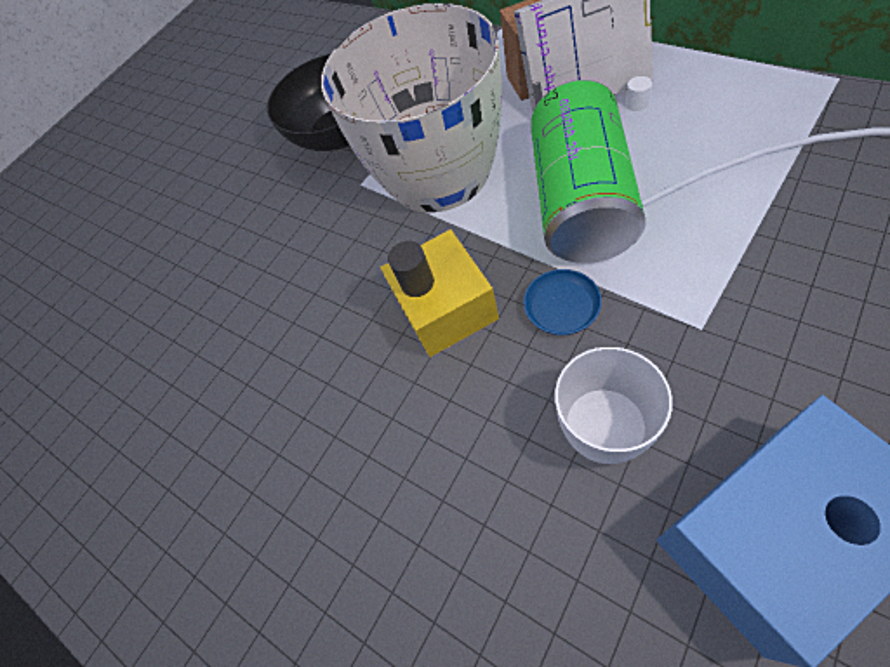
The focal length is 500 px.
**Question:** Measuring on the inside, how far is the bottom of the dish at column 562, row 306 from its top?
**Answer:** 0.7 cm

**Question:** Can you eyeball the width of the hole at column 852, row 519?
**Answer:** 2.0 cm

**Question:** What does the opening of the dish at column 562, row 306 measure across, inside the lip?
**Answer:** 5.0 cm

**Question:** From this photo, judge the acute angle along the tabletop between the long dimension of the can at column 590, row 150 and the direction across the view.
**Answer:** 90 degrees

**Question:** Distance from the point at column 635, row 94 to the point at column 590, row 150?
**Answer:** 13.1 cm

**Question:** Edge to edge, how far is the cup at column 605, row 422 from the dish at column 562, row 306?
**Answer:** 3.8 cm

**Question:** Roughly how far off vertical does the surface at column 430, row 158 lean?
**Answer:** 5 degrees

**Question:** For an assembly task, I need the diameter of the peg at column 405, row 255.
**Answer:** 2.3 cm

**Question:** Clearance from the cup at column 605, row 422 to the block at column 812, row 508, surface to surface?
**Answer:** 3.4 cm

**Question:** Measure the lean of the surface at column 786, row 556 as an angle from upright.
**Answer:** 90 degrees

